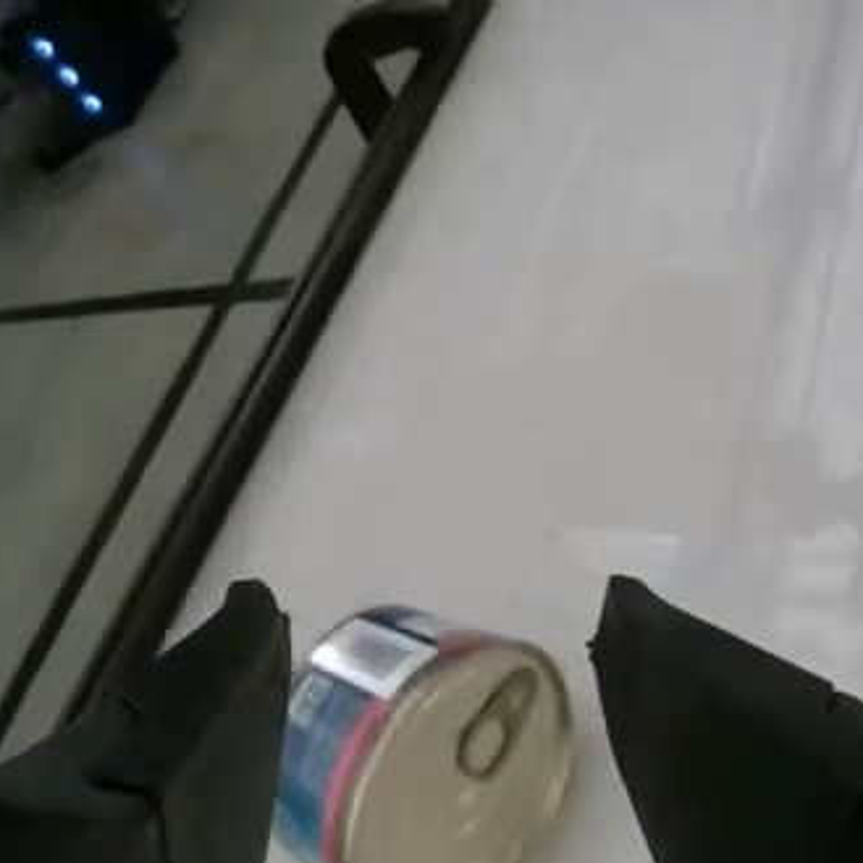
From fingertips to the tin seen at 431,772, what's the distance?
125 mm
